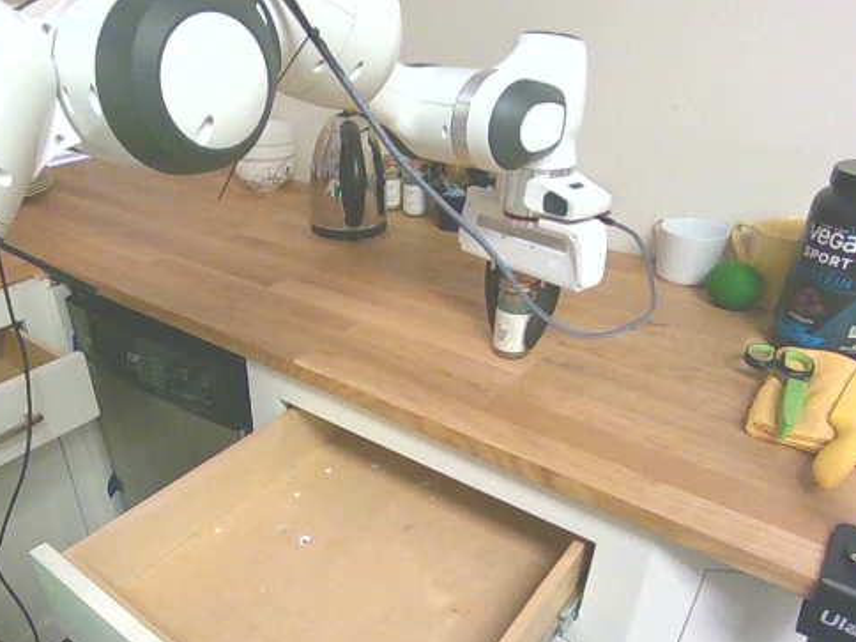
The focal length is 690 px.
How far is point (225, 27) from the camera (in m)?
0.36
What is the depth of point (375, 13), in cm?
48.8
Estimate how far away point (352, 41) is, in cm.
48.4
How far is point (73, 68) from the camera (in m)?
0.38
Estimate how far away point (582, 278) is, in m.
0.74
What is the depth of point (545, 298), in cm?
80.5
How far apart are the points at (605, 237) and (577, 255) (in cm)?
4.0
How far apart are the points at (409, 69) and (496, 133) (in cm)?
12.9
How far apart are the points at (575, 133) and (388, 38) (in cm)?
31.5
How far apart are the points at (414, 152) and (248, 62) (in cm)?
40.3
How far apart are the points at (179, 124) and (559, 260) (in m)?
0.52
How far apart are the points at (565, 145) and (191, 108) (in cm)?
49.8
